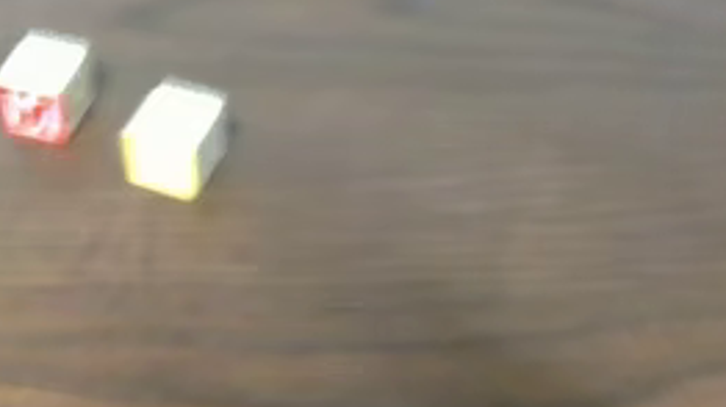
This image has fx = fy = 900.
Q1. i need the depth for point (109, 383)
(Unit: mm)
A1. ~309 mm

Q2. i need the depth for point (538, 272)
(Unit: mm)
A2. ~361 mm

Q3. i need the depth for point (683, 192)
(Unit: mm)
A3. ~398 mm

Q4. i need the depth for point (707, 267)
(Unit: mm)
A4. ~371 mm

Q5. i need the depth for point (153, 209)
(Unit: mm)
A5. ~364 mm

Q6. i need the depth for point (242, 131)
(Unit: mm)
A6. ~398 mm

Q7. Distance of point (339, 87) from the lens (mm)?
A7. ~423 mm

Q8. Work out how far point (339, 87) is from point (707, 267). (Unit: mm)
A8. ~174 mm

